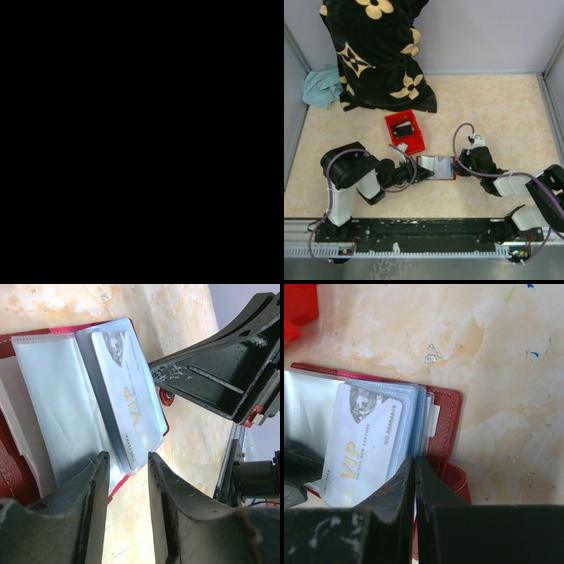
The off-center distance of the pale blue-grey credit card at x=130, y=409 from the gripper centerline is 0.2 cm to the right.
